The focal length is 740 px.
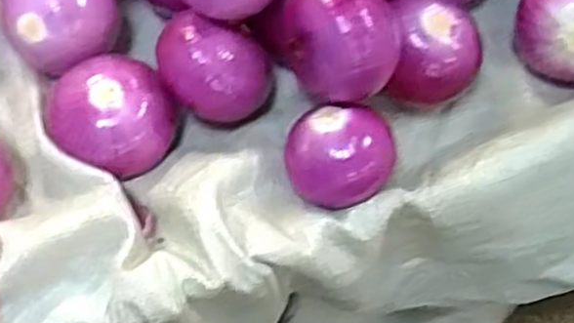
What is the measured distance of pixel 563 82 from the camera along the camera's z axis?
562mm

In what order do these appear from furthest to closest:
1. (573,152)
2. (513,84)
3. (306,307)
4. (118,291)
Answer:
(306,307) > (513,84) > (573,152) > (118,291)

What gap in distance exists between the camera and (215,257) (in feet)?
1.573

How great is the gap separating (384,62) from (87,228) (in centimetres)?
21.9

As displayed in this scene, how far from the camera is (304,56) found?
0.485 meters

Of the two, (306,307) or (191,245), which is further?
(306,307)

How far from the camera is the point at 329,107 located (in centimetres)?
50.7

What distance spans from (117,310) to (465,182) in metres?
0.248

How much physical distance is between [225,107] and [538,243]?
0.264m

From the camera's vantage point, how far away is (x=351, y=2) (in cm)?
46.2

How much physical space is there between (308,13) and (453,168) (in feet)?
0.487

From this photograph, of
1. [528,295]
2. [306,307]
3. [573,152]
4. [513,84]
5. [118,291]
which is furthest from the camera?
[306,307]

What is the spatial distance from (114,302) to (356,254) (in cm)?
16.7

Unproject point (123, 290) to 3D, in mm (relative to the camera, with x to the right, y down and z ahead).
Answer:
(-105, 83, 470)

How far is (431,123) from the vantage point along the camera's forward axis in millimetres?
569

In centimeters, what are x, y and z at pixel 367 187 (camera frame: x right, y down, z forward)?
(5.4, 1.8, 50.3)

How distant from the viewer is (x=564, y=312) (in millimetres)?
1378

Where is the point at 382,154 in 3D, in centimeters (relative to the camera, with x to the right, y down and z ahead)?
(6.5, -0.5, 51.0)

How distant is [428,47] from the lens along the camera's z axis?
0.521 metres

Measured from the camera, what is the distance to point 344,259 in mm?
509

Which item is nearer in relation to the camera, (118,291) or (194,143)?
(118,291)

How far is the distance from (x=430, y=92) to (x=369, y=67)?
88 mm

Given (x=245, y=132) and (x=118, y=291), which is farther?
(x=245, y=132)
